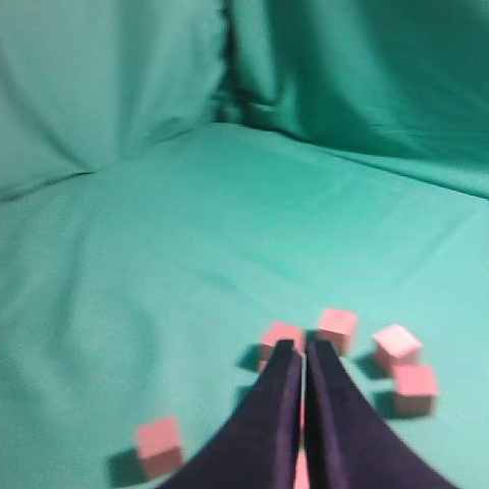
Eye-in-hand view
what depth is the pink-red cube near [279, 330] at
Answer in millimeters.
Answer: 487mm
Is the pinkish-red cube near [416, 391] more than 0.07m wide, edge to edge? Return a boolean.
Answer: false
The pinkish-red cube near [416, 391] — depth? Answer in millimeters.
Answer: 408mm
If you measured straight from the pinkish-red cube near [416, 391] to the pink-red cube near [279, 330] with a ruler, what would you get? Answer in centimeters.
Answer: 14.3cm
